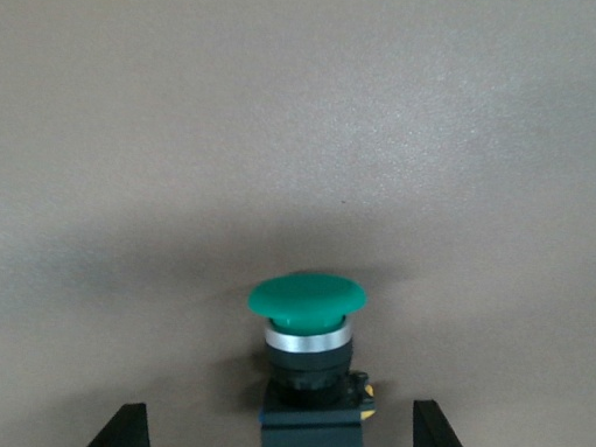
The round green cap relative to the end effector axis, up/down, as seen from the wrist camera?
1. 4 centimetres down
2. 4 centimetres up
2

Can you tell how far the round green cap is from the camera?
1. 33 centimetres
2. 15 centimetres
2

